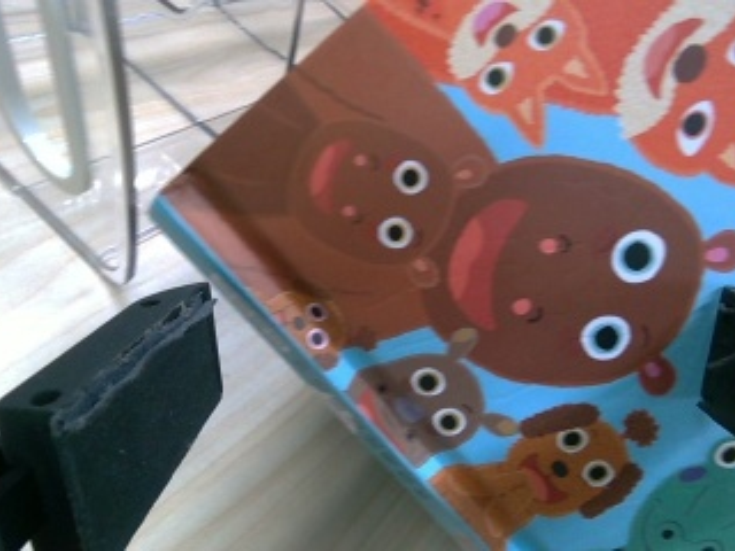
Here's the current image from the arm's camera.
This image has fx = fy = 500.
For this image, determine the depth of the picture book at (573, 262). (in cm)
8.9 centimetres

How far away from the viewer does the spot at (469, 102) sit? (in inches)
3.3 inches

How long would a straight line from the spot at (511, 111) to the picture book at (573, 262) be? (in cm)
3.0 centimetres

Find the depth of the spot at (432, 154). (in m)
0.081 metres

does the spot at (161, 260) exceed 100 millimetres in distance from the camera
yes

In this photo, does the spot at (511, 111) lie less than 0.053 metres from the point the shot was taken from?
no

